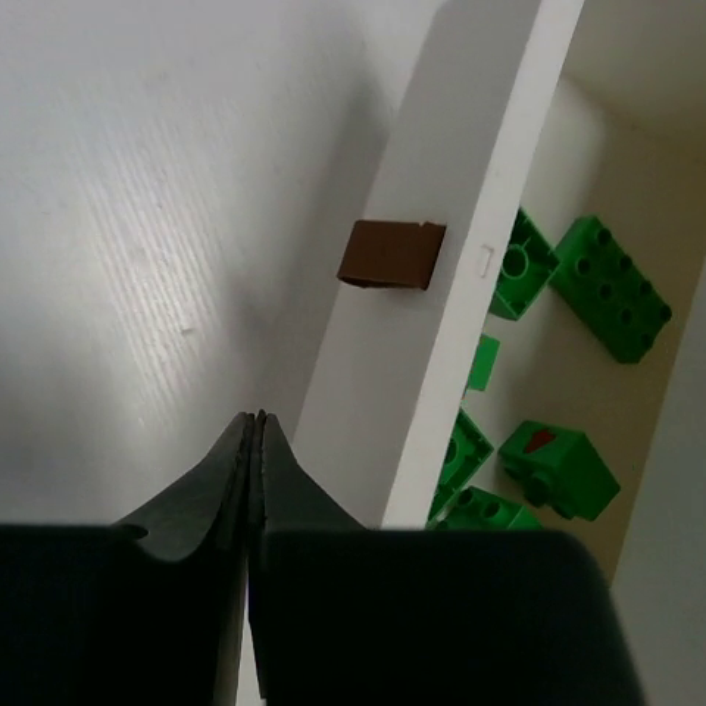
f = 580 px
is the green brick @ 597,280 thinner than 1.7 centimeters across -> no
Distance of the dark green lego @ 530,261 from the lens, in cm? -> 21.9 centimeters
